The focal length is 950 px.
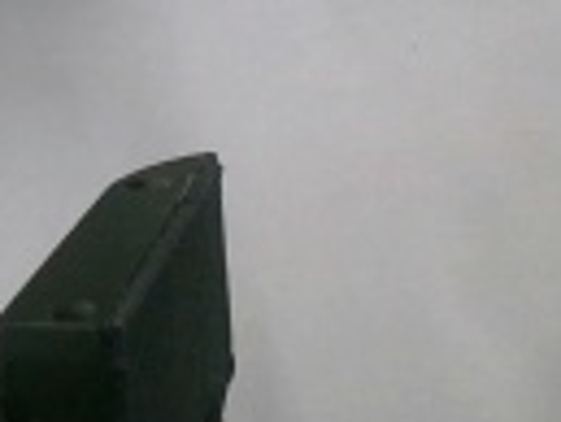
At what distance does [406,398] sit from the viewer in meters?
0.14

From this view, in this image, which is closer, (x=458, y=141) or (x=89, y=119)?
(x=458, y=141)

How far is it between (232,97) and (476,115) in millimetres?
48

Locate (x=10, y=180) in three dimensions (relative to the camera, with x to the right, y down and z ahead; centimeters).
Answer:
(-5.2, -0.6, 19.6)

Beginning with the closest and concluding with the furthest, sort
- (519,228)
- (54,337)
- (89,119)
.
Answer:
(54,337) → (519,228) → (89,119)

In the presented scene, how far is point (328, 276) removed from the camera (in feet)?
0.51

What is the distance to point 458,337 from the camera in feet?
0.46

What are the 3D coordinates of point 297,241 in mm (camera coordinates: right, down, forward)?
(3, 5, 161)

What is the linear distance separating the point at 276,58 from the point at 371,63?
2.0 centimetres

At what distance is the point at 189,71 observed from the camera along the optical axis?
0.622 feet

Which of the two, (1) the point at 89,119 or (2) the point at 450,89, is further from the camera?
(1) the point at 89,119

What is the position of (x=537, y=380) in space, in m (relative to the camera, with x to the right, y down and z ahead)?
(0.037, 0.025, 0.133)

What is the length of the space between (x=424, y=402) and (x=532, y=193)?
0.04 metres

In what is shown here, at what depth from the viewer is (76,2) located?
0.21 m

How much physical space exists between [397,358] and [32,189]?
0.282ft

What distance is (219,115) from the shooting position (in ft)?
0.59

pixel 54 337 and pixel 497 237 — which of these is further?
pixel 497 237

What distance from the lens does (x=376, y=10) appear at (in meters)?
0.18

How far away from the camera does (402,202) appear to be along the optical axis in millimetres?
156

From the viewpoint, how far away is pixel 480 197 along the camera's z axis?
0.492 feet

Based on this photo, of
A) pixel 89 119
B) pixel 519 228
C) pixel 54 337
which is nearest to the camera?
pixel 54 337

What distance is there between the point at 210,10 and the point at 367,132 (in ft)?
0.16

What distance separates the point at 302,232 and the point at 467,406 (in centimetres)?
4.3
